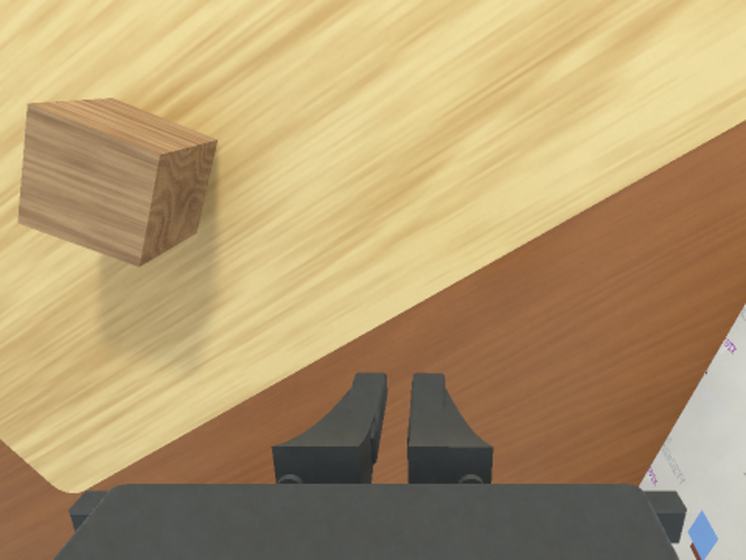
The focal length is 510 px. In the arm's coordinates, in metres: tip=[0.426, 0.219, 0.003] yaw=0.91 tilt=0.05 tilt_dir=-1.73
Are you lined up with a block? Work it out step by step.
Block: pixel (112, 178)
Where the gripper would land: (416, 305)
Offset right in the picture ≈ -0.084 m
Offset up in the picture ≈ 0.055 m
Picture right, in the arm's axes = (cos(yaw), sin(yaw)) = (cos(0.91), sin(0.91)) = (0.614, 0.790)
Picture up, in the arm's axes = (-sin(yaw), cos(yaw)) = (-0.790, 0.614)
Move = offset right · picture right + offset up · picture up = -0.084 · (0.614, 0.790) + 0.055 · (-0.790, 0.614) = (-0.095, -0.033) m
New position = tip + move = (0.426, 0.219) + (-0.095, -0.033) = (0.331, 0.186) m
Distance to move = √((-0.095)² + (-0.033)²) = 0.101 m
Lined up (within 0.02 m)? 0.101 ≥ 0.02, so no
